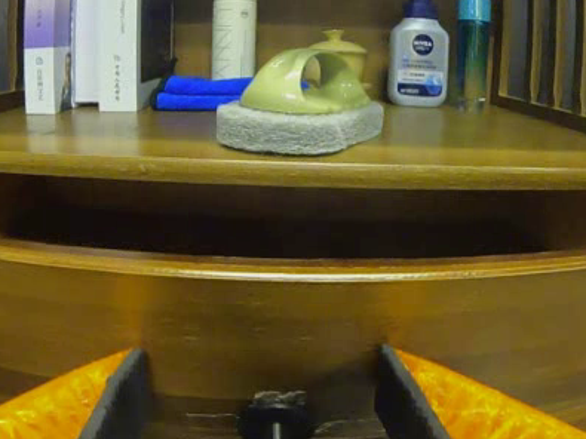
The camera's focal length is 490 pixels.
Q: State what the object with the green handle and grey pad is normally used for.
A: It is normally used for scrubbing surfaces clean.
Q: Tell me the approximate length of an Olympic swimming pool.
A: 50 metres
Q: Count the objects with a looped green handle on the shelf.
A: There is one.
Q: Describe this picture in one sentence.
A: A gripper with orange-lined fingers faces a curved wooden drawer front, below a wooden shelf holding a green-handled brush, a folded blue cloth, bottles and boxes.
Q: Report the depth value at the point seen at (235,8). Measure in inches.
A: 16.1
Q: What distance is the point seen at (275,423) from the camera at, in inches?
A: 5.5
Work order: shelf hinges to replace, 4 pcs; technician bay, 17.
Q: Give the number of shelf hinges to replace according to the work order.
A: 4 pcs
